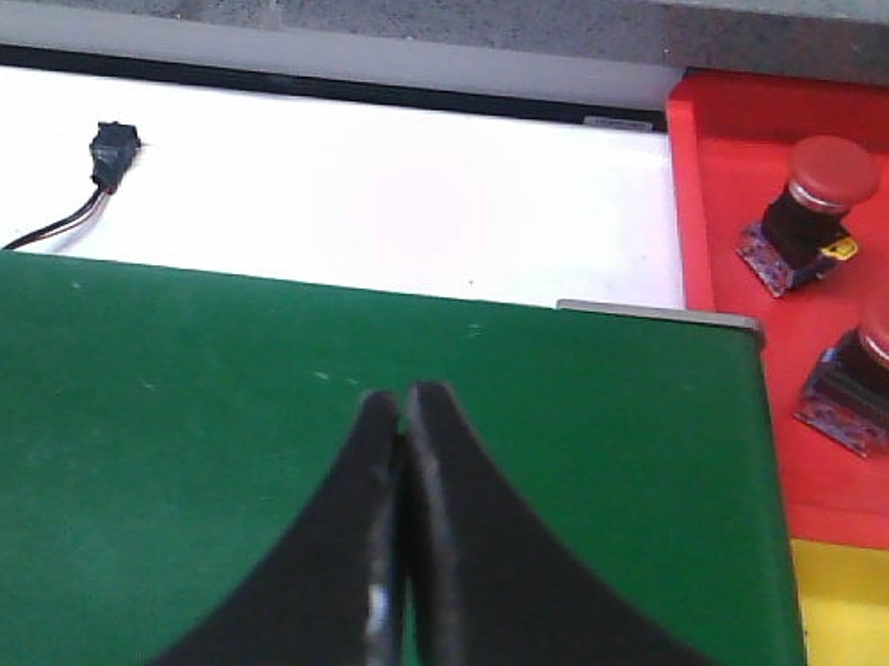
Determine whether the red tray near 724,193 is within 21 in of the end-effector fingertips.
Options: No | Yes
Yes
If we only count the gripper's forward direction, how far is the yellow tray near 884,602 from the fingertips?
Options: 6.5 in | 9.1 in
6.5 in
Test item: indicate whether the yellow tray near 884,602 is located left or right of the gripper.
Options: right | left
right
